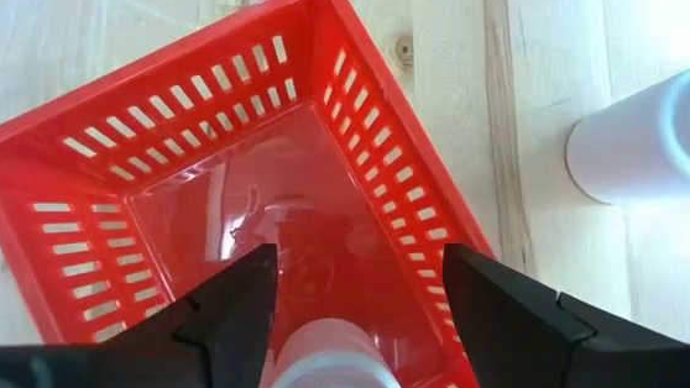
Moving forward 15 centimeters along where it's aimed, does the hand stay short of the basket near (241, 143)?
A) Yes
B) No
B
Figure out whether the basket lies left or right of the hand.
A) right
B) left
B
